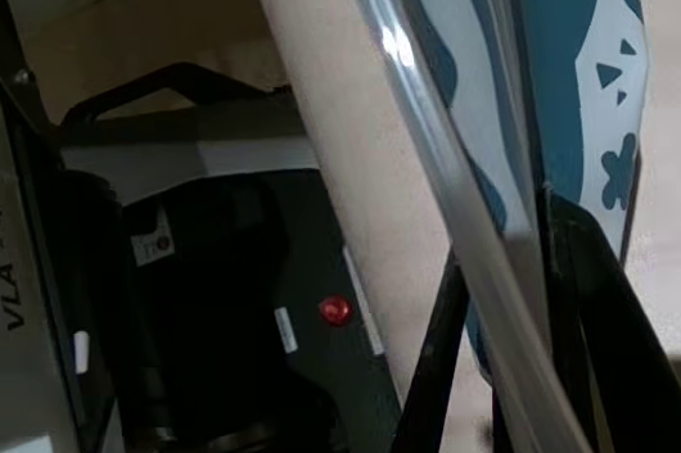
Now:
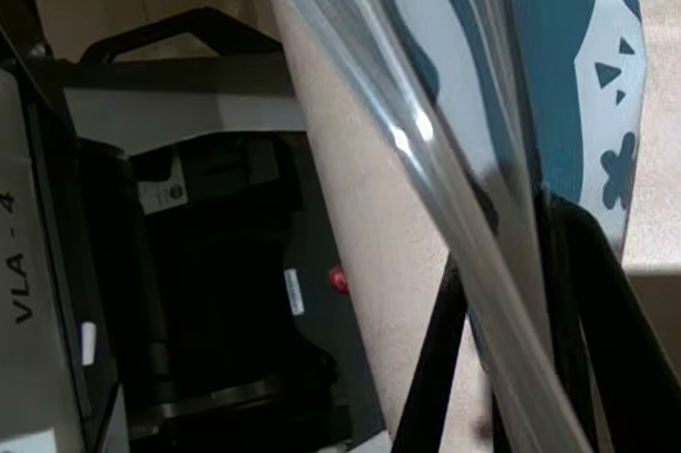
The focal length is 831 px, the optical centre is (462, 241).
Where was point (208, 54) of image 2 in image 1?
[187, 105]
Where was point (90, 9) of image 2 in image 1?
[71, 76]
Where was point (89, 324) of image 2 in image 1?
[81, 333]
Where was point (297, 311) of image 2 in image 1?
[290, 348]
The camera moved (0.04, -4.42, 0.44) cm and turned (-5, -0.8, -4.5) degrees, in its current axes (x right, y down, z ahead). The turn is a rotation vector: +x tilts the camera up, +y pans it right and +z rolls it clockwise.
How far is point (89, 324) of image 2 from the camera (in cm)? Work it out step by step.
In image 1: (81, 333)
Lens distortion: small
Without the rotation = (81, 333) rotated by (5, 0.8, 4.5) degrees = (93, 230)
Shift in y = 230 - 324 = -94 px
Pixels from centre = 230 - 241 = -11 px
Depth = (focal length * move down - pixels from centre * move ahead) / shift = (831 * (-4.42) - (-11) * 0.44) / (-94) = (-3673.02 - (-4.84)) / (-94) = -3668.18 / (-94) = 39.0 cm
